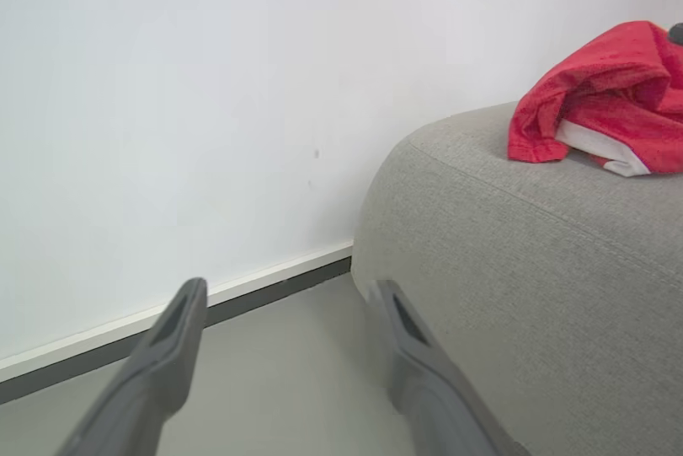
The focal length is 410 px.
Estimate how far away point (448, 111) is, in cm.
70.2
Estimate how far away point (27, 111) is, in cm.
38.8
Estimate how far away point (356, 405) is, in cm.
56.9
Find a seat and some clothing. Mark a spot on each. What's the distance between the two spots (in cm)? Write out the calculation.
Seat: at (589, 276), depth ≈ 33.1 cm
Clothing: at (621, 100), depth ≈ 35.0 cm
Difference across the image ≈ 16.3 cm
Depth difference = 35.0 - 33.1 = 1.9 cm
Straight-line distance = √(difference across the image² + depth difference²) = √(16.3² + 1.9²) = 16.4 cm
